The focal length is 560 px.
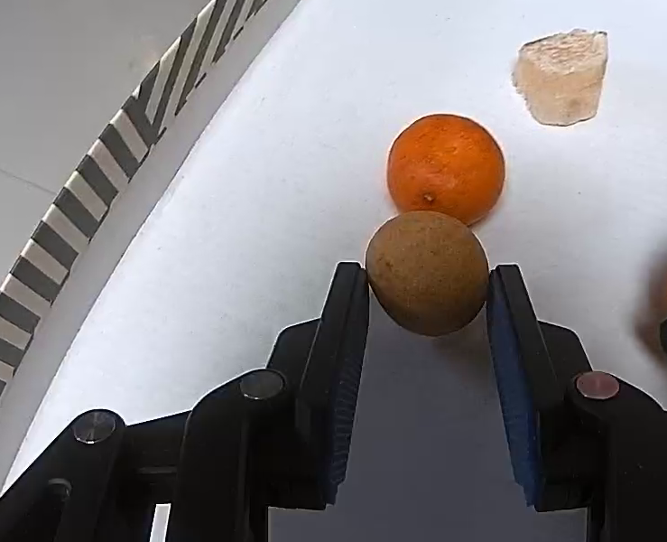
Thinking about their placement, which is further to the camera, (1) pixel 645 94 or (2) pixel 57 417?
(1) pixel 645 94

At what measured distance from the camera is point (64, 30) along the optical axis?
1.38 m

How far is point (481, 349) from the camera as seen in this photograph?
137 mm

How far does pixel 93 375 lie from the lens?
14.2 centimetres

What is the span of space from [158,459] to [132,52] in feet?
4.67

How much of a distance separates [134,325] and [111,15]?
152.4 cm

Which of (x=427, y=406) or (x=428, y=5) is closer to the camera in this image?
(x=427, y=406)

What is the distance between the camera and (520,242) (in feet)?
0.48

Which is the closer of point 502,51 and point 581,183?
point 581,183

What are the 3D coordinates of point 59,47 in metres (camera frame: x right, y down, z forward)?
(-0.802, -0.574, 1.350)

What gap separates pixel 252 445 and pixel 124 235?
94 millimetres

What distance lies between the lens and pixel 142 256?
0.15m

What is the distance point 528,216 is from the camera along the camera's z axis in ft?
0.49

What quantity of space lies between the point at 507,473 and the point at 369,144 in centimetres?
10.1

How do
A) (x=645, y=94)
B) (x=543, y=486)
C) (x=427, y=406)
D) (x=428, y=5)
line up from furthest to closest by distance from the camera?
(x=428, y=5), (x=645, y=94), (x=427, y=406), (x=543, y=486)

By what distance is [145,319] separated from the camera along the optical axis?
147 mm

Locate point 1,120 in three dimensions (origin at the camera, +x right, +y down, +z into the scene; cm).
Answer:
(-90.9, -34.1, 127.0)

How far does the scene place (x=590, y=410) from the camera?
0.07m

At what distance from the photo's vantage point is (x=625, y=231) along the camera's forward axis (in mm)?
145

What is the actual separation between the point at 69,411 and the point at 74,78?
4.590ft

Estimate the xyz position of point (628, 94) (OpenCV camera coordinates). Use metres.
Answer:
(0.100, -0.057, 0.163)

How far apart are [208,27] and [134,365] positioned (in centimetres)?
9.6

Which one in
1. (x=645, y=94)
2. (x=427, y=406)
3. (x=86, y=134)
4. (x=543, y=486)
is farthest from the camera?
(x=86, y=134)
